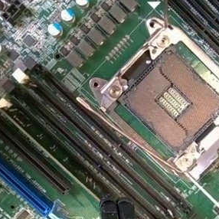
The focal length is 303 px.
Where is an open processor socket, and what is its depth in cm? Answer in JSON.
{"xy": [174, 101], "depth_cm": 20.9}
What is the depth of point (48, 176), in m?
0.207
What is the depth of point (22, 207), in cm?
22.0
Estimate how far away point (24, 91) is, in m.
0.206
